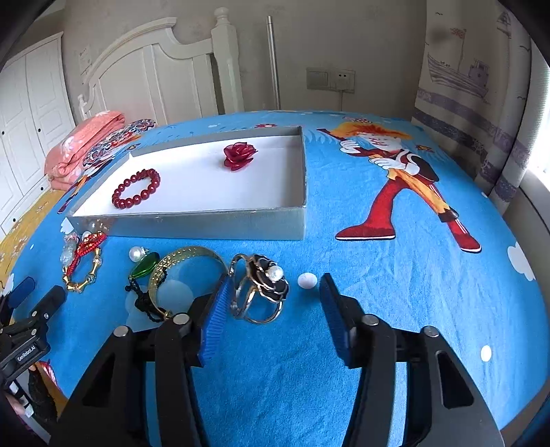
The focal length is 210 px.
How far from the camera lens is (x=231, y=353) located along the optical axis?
4.12 inches

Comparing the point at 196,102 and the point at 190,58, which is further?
the point at 196,102

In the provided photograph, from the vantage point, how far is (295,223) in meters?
0.147

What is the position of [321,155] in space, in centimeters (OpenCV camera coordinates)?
(5.9, -9.4, 26.3)

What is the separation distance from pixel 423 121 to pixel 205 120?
0.554 m

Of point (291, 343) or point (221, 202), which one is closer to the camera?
point (291, 343)

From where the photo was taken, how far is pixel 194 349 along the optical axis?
2.47 inches

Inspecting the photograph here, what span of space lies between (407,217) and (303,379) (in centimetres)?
16.0

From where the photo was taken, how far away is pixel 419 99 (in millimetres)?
387

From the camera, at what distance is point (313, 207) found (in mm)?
190

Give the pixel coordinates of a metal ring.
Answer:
(261, 292)

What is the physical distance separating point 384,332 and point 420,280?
3.44 inches

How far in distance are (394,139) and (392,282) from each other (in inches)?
11.82

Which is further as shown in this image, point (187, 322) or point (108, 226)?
point (108, 226)

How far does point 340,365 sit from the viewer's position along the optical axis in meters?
0.094

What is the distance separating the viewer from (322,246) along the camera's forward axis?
15.7cm

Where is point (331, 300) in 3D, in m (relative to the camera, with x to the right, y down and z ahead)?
(0.026, 0.035, 0.096)

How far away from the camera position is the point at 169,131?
42.7cm
